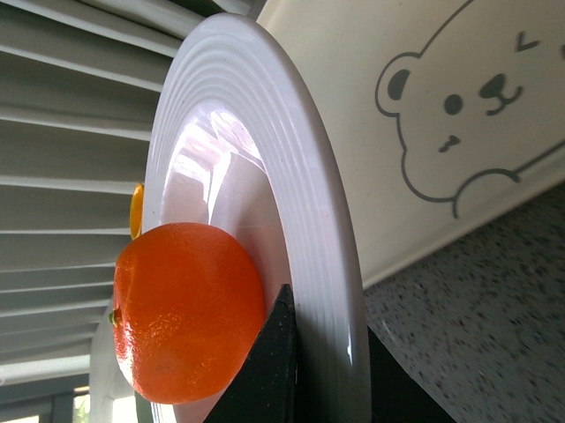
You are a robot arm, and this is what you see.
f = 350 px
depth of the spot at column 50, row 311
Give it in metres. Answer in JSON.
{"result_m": 0.926}
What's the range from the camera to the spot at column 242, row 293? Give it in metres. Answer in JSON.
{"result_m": 0.138}
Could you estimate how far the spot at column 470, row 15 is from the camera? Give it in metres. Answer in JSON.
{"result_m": 0.163}
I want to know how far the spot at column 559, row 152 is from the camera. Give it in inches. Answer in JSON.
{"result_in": 5.1}
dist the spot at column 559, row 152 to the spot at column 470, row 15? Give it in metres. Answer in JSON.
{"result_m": 0.080}
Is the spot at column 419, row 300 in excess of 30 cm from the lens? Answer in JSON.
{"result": false}
